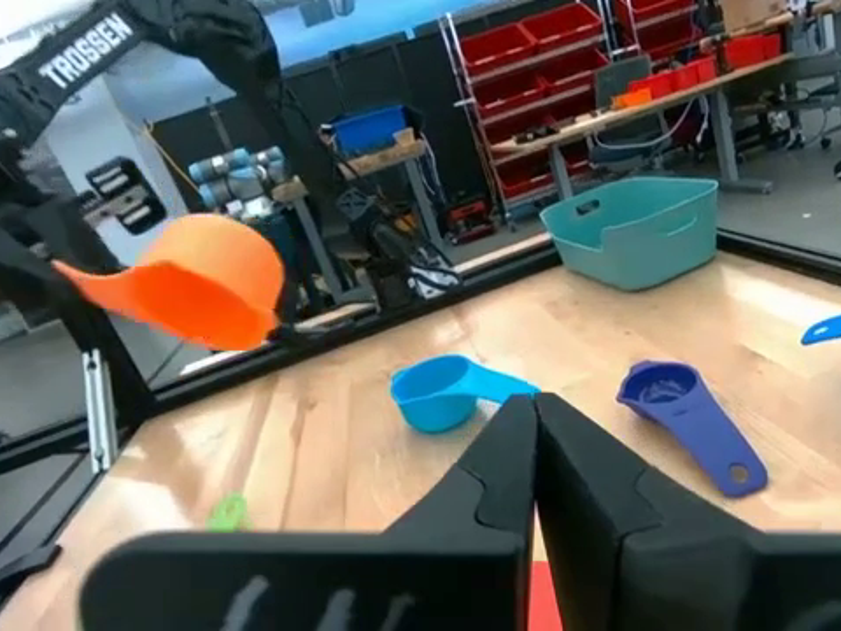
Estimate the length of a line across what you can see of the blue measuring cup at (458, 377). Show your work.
True size ~ 5.4 cm
Opposite edges: (449, 355), (474, 413)
Size in the image = sqrt((474 - 449)**2 + (413 - 355)**2) = 63 px
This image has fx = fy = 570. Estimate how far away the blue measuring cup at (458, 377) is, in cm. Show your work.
Distance from the camera = focal length * true size / size in the image = 570 * 5.4 / 63 = 48.9 cm
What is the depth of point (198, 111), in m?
4.278
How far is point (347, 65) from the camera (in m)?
4.223
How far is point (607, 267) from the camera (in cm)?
59.1
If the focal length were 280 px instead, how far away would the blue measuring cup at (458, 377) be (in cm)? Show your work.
Distance from the camera = focal length * true size / size in the image = 280 * 5.4 / 63 = 24.0 cm
